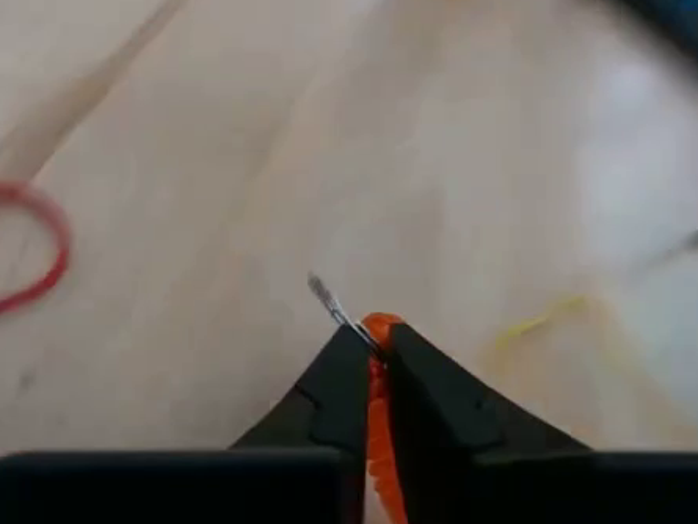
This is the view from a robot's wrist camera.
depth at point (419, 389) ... 7.6 cm
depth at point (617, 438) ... 17.2 cm
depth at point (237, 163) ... 14.2 cm
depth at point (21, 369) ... 9.2 cm
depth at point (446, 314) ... 15.7 cm
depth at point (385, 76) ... 20.0 cm
